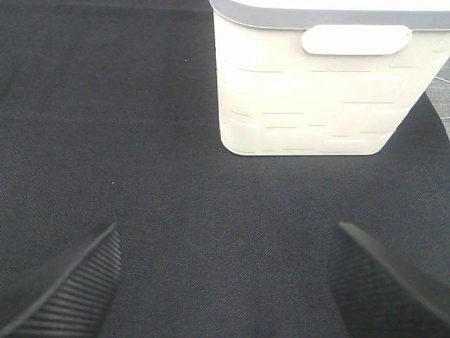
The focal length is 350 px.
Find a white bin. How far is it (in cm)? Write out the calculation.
Location: (303, 91)
Opposite edges: (217, 77), (434, 77)
Size in pixels = 434 - 217 = 217 px
Real size ≈ 20.9 cm
Distance = focal length × real size / size in pixels = 350 × 20.9 / 217 = 33.7 cm
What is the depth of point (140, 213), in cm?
40.1
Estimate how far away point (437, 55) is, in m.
0.318
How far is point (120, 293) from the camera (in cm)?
34.7
